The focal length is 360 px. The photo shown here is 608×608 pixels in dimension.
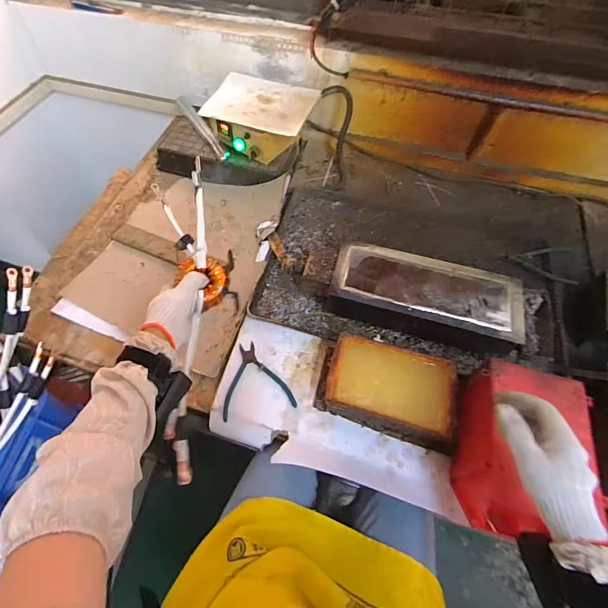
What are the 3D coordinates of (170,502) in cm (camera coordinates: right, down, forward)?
(-27.5, 40.5, 71.8)

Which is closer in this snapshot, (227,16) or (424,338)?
(424,338)

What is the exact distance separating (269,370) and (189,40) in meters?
0.893

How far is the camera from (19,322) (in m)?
0.462

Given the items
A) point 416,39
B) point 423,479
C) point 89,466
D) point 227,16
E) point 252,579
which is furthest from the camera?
point 227,16

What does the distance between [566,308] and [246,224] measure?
0.752m

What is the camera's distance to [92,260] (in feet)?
2.609

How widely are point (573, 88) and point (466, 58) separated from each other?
0.245 m

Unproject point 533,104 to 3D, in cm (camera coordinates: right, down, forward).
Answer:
(51.8, -45.4, 84.7)

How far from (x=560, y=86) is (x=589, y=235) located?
370 millimetres

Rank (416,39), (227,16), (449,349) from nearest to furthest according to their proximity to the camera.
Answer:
(449,349), (416,39), (227,16)

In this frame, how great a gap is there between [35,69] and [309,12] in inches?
36.19

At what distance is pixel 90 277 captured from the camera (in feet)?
2.541

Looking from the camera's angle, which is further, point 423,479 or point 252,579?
point 423,479

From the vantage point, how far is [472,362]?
27.52 inches

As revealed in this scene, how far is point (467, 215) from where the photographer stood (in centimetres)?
91.0

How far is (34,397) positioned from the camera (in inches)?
19.22

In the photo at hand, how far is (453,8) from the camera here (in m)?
0.761

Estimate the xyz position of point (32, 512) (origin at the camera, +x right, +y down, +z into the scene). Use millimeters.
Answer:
(-213, 163, 266)

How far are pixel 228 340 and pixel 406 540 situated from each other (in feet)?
1.456

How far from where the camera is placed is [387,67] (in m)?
0.872

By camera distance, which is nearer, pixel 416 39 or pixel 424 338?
pixel 424 338

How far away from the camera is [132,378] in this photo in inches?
15.08
